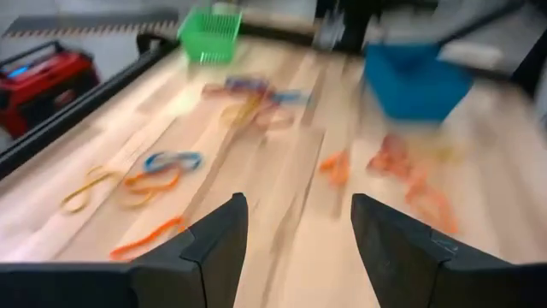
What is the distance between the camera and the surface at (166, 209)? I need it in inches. The camera is 12.6 inches from the surface at (166, 209).
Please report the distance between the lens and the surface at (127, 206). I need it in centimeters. It's roughly 31.8 centimeters from the lens.
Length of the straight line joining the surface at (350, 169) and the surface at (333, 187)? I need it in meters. Around 0.043 meters, point to point.
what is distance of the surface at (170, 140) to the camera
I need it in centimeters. The camera is 39.9 centimeters from the surface at (170, 140).
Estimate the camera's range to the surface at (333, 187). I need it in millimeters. Its depth is about 357 millimeters.
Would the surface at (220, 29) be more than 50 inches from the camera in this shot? no
